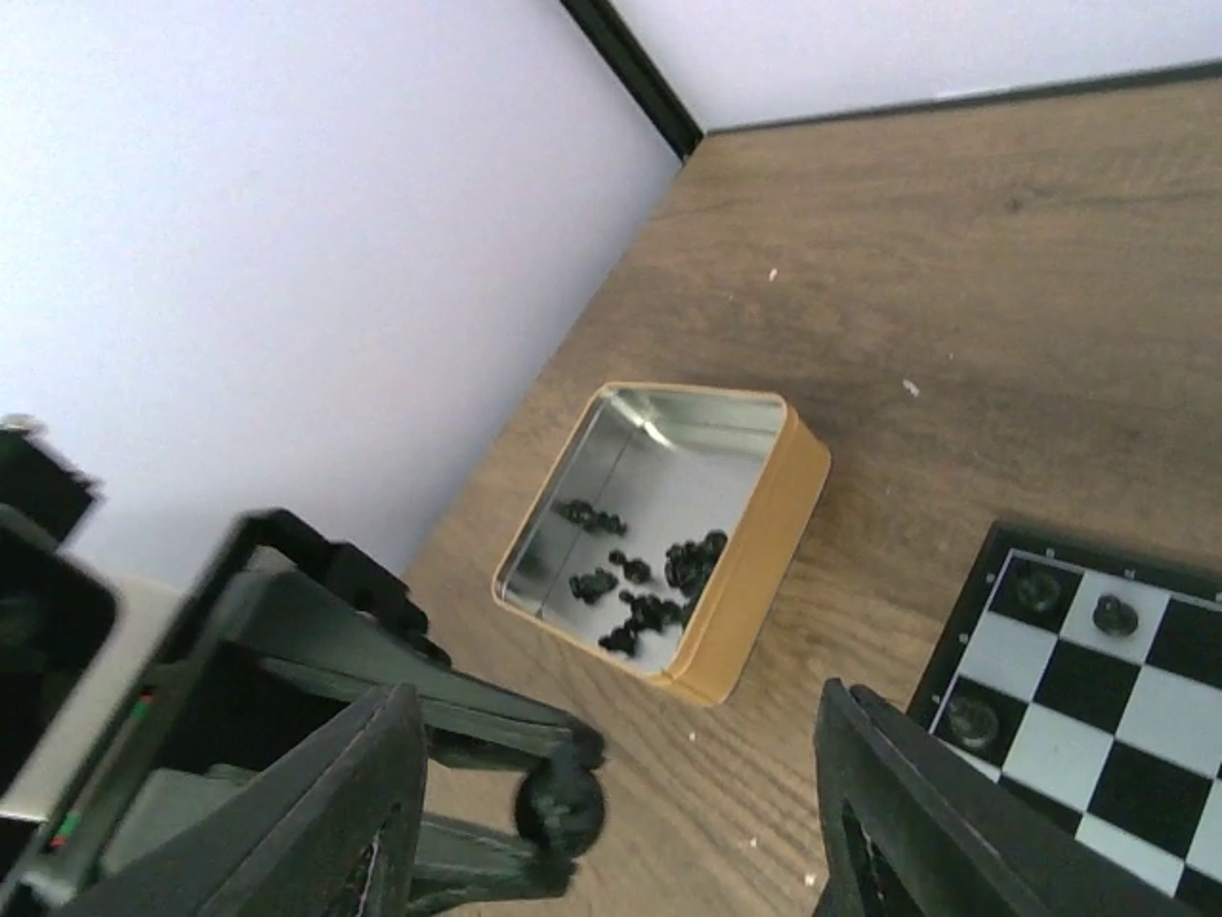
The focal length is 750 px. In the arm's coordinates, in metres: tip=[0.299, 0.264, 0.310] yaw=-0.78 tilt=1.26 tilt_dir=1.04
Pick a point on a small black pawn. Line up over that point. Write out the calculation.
Small black pawn: pixel (1114, 616)
Where the gripper would land: below the image
Gap right in the image: about 0.058 m
Gap up in the image: about 0.116 m
Image right, in the arm's axes = (cos(yaw), sin(yaw)) = (cos(-0.78), sin(-0.78)) = (0.711, -0.703)
Image up, in the arm's axes = (-sin(yaw), cos(yaw)) = (0.703, 0.711)
Move = gap right * image right + gap up * image up = 0.058 * (0.711, -0.703) + 0.116 * (0.703, 0.711) = (0.123, 0.042) m
New position = tip + move = (0.299, 0.264) + (0.123, 0.042) = (0.422, 0.306) m
Length of the move = sqrt(0.123^2 + 0.042^2) = 0.130 m
Lined up already (within 0.02 m)? 0.130 >= 0.02, so no
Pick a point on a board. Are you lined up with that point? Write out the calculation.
Board: pixel (1100, 734)
Where the gripper would land: below the image
Gap right in the image: about 0.034 m
Gap up in the image: about 0.079 m
Image right, in the arm's axes = (cos(yaw), sin(yaw)) = (cos(-0.78), sin(-0.78)) = (0.711, -0.703)
Image up, in the arm's axes = (-sin(yaw), cos(yaw)) = (0.703, 0.711)
Move = gap right * image right + gap up * image up = 0.034 * (0.711, -0.703) + 0.079 * (0.703, 0.711) = (0.080, 0.032) m
New position = tip + move = (0.299, 0.264) + (0.080, 0.032) = (0.379, 0.296) m
Length of the move = sqrt(0.080^2 + 0.032^2) = 0.086 m
Lined up (within 0.02 m)? 0.086 >= 0.02, so no
